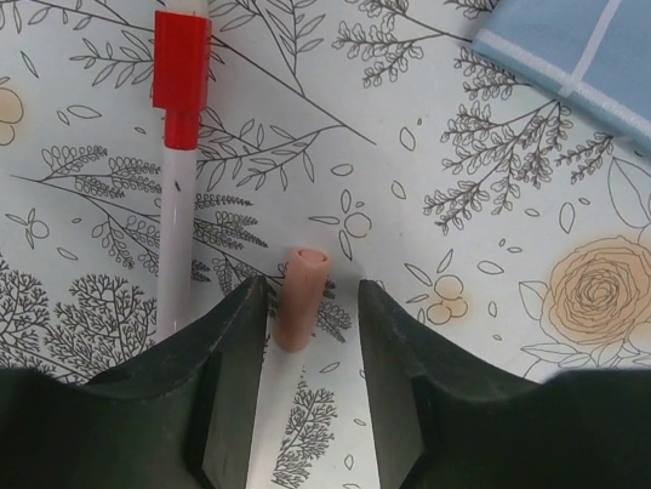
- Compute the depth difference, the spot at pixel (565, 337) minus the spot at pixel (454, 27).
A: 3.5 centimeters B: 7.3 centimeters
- A: 3.5 centimeters
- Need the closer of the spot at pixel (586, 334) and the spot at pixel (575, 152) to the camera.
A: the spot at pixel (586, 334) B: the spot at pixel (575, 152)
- B: the spot at pixel (575, 152)
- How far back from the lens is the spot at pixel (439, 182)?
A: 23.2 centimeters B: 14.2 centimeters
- B: 14.2 centimeters
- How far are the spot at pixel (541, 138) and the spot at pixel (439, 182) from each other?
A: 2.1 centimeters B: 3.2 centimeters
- B: 3.2 centimeters
